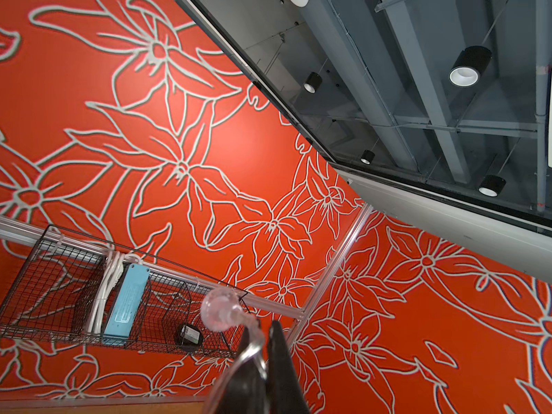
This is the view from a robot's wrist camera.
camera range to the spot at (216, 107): 584mm
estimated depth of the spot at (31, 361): 552mm
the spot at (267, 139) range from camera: 693mm
